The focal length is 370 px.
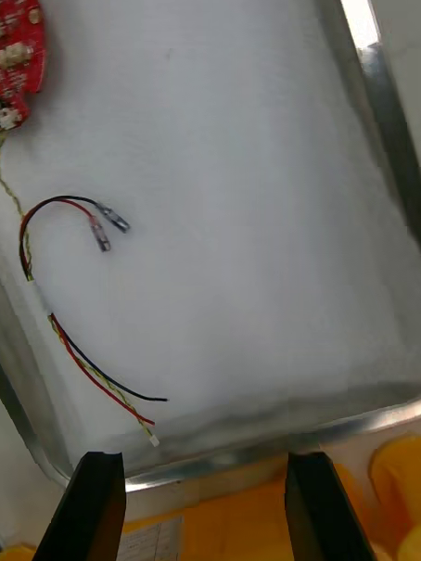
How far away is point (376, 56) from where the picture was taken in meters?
0.18

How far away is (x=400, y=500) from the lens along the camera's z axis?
205 millimetres

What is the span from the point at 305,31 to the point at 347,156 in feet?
0.21

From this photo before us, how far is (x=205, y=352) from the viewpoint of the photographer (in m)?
0.22

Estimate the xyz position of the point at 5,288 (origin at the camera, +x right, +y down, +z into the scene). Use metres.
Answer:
(-0.132, 0.005, 0.232)

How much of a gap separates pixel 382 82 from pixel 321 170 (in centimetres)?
4.7

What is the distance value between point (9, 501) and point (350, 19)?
1.254 ft

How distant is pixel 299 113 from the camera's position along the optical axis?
189 mm

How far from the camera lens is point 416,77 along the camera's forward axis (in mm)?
183

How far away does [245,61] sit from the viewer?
0.19 m

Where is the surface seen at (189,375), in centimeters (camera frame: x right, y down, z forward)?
(-1.3, 5.8, 22.5)

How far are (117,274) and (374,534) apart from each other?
22.9 cm

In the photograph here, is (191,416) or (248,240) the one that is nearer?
(248,240)

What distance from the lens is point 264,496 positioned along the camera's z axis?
231 millimetres

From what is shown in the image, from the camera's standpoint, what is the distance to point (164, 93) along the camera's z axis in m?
0.20

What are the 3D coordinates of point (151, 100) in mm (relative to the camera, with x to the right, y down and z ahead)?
(-32, -97, 197)

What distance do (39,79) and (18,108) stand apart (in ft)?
0.07

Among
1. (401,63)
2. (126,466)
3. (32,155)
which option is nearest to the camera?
(401,63)

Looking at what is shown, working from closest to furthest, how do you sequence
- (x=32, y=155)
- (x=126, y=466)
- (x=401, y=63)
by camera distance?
(x=401, y=63)
(x=32, y=155)
(x=126, y=466)

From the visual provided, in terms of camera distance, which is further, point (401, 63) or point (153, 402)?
point (153, 402)

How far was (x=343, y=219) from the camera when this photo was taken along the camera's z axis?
0.648 feet

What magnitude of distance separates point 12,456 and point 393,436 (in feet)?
0.88

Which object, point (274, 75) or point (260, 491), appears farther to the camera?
point (260, 491)
